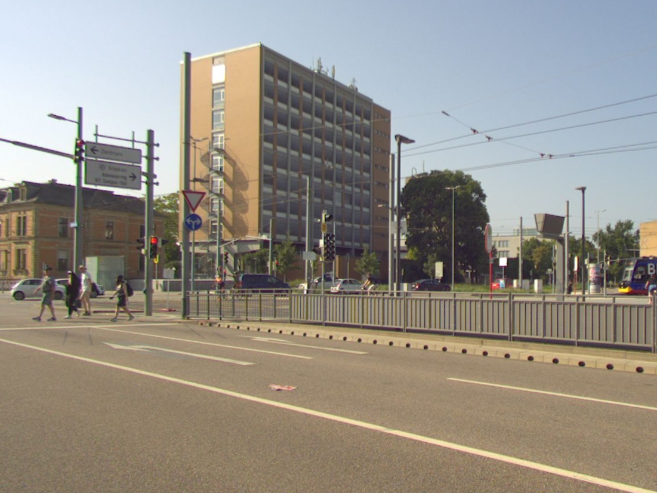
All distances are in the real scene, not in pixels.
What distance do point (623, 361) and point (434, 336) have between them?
4.37 m

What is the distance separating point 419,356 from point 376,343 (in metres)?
2.37

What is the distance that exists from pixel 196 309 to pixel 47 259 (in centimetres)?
6878

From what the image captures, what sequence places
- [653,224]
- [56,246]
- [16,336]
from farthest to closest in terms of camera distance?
[56,246]
[653,224]
[16,336]

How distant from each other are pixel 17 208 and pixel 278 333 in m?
77.2

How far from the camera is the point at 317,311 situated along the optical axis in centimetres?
1614

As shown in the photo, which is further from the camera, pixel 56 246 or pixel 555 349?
pixel 56 246

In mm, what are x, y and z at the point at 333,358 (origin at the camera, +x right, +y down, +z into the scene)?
(114, 2000, 10952)

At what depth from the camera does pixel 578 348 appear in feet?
34.7

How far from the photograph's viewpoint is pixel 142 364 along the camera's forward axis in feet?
32.7

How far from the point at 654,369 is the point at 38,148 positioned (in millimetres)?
20147

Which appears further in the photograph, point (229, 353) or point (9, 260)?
point (9, 260)

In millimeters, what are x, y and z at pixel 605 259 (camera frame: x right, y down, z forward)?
(20366, 909, 41602)

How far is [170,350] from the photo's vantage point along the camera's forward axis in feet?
39.6

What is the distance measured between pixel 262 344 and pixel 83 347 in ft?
11.8

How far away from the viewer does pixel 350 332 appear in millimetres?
14921

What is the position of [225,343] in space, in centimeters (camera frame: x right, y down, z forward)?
(-227, 213, 1372)

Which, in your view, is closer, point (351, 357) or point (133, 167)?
point (351, 357)

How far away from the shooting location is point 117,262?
79502mm

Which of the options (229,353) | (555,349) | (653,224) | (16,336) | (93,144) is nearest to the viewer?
(555,349)

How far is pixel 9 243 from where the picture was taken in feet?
274

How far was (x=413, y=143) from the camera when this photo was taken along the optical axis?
14578 mm

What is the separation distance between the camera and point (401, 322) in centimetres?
1382
